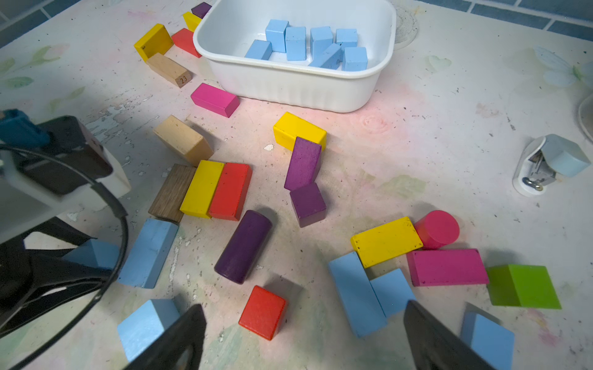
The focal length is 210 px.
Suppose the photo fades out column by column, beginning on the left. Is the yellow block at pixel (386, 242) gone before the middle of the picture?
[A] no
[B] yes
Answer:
[A]
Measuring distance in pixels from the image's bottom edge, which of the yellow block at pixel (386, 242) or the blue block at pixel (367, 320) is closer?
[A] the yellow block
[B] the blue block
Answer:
[B]
